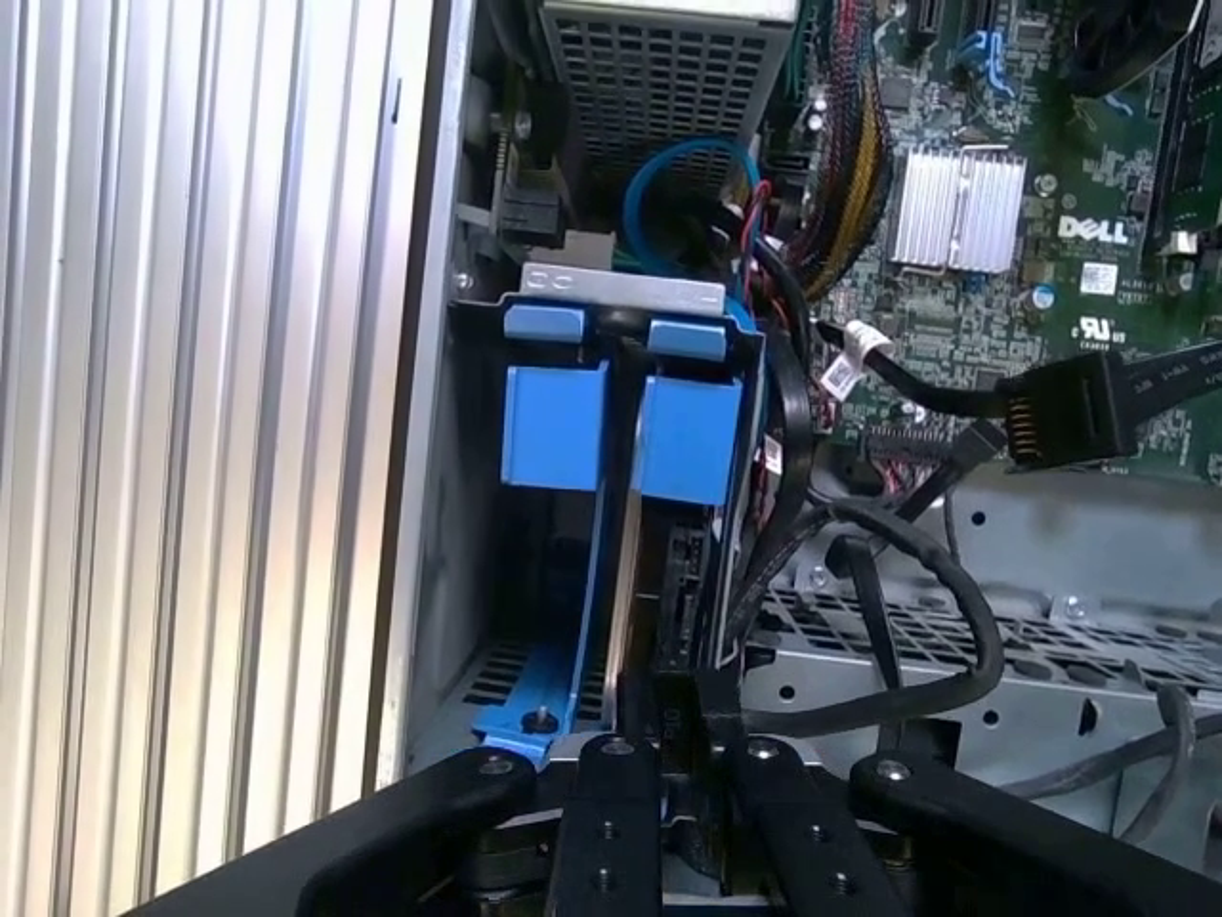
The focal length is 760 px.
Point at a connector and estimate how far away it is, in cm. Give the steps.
Location: (1072, 415)
Edges: (1059, 361), (1079, 462)
Size in pixels = sqrt((1079 - 1059)^2 + (462 - 361)^2) = 103 px
Real size: about 1.4 cm
Depth = focal length * real size / size in pixels = 760 * 1.4 / 103 = 10.3 cm
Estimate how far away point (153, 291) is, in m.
0.320
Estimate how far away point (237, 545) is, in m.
0.327
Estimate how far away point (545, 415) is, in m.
0.163
